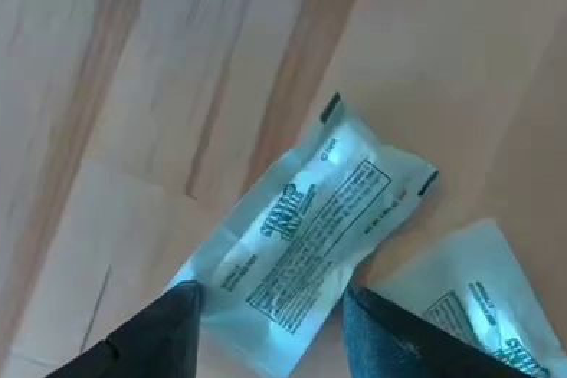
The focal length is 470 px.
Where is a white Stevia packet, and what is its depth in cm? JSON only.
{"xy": [341, 189], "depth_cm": 10.5}
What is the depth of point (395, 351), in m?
0.080
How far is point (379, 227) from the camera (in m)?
0.108
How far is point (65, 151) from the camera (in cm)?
10.8
